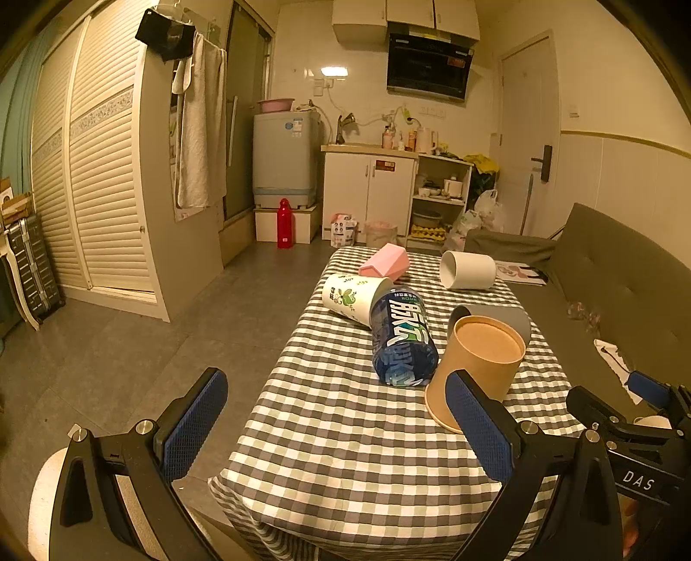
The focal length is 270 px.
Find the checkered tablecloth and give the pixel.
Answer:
[346,440]

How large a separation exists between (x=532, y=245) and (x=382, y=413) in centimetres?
135.5

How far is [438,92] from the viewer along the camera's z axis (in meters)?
1.677

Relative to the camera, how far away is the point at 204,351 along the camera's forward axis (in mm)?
983

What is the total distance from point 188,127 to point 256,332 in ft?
3.438

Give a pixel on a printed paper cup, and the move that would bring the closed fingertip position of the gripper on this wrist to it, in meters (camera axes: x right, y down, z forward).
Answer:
[352,298], offset (0.021, -0.031, 0.203)

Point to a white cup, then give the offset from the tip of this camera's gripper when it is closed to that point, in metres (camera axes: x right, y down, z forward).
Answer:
[469, 270], offset (0.240, -0.080, 0.304)

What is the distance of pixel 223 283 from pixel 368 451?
147.6 cm

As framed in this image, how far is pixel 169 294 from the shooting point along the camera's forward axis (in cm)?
110.3

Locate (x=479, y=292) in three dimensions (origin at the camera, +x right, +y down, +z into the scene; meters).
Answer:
(0.278, -0.005, 0.462)

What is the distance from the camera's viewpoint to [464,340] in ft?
0.699

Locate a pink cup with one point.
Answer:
(385, 260)

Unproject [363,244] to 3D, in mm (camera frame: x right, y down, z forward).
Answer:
(218, -401, 2076)

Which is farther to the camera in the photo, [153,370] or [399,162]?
[399,162]

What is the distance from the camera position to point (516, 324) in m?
0.267

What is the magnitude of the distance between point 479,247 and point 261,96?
212.8 centimetres

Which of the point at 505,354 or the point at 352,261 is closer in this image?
the point at 505,354

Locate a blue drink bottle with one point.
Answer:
(402,337)

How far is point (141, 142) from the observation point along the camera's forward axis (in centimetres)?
71.0

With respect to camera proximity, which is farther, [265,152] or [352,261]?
[265,152]

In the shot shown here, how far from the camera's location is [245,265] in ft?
5.598

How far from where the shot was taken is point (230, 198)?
1.680 metres

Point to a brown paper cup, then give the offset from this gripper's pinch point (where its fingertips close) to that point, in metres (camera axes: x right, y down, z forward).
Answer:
[475, 367], offset (0.111, 0.022, 0.054)
